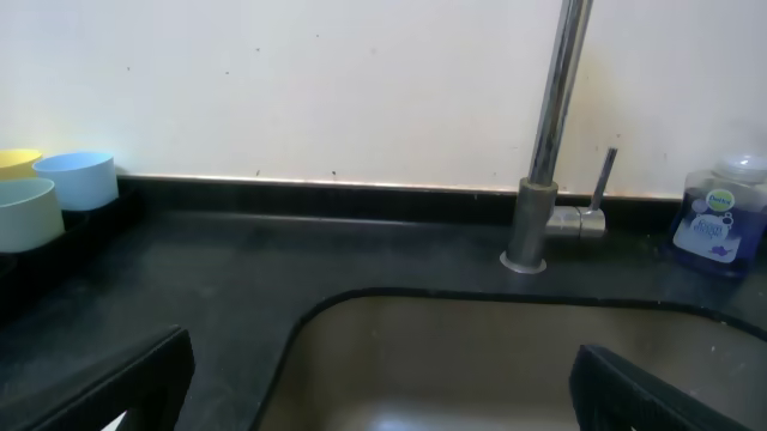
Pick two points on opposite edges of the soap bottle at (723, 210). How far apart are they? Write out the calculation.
Real size ≈ 12.7 cm
Edge pixels: (705, 271), (740, 154)
Apparent size = √((740 - 705)² + (271 - 154)²) = 122 px
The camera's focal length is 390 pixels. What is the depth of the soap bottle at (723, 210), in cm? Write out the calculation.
Depth = focal length · real size / apparent size = 390 · 12.7 / 122 = 40.6 cm
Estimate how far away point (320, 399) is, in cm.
37.2
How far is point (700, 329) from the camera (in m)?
0.371
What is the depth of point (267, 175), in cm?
52.2
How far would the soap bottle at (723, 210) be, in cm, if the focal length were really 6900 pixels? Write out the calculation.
Depth = focal length · real size / apparent size = 6900 · 12.7 / 122 = 718.3 cm
